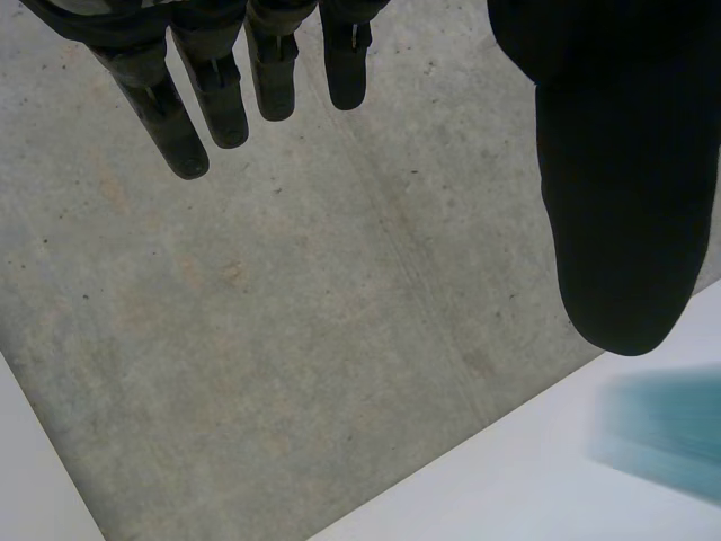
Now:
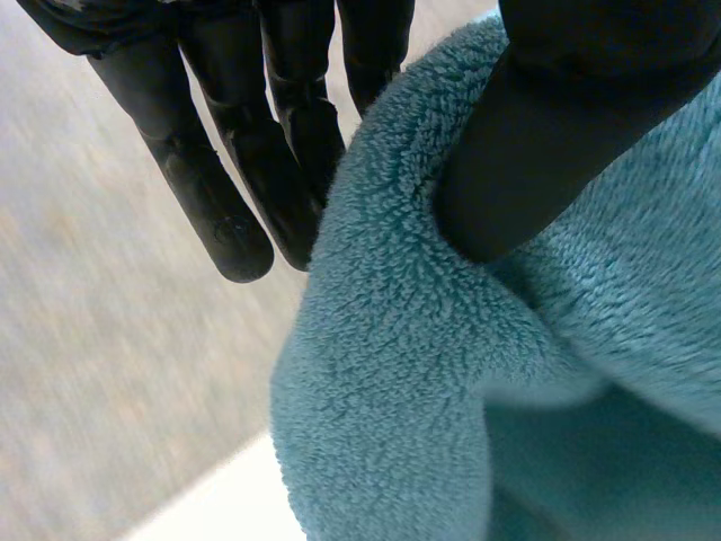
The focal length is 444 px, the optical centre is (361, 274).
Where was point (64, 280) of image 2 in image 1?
[234, 323]
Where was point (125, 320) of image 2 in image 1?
[281, 364]
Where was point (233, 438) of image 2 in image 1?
[364, 486]
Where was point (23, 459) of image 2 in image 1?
[187, 481]
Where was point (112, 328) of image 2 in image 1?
[269, 370]
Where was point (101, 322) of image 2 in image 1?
[261, 364]
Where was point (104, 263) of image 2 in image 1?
[267, 310]
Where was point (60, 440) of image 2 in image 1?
[217, 468]
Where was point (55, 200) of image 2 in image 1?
[233, 250]
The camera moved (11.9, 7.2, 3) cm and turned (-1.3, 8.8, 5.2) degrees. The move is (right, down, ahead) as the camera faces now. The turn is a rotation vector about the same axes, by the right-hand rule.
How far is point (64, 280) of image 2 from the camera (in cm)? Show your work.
Same point in image 1: (234, 323)
Lens distortion: small
Without the rotation = (234, 323) rotated by (1.3, -8.8, -5.2) degrees = (162, 330)
Shift in x = 162 - 64 = 98 px
Pixels from centre = 162 - 361 = -199 px
Depth = (focal length * move right - pixels from centre * move ahead) / shift = (444 * 11.9 - (-199) * 3) / 98 = (5283.6 - (-597)) / 98 = 5880.6 / 98 = 60.0 cm
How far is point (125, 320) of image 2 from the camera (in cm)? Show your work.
Same point in image 1: (281, 364)
Lens distortion: small
Without the rotation = (281, 364) rotated by (1.3, -8.8, -5.2) degrees = (217, 367)
Shift in x = 217 - 125 = 92 px
Pixels from centre = 217 - 361 = -144 px
Depth = (focal length * move right - pixels from centre * move ahead) / shift = (444 * 11.9 - (-144) * 3) / 92 = (5283.6 - (-432)) / 92 = 5715.6 / 92 = 62.1 cm
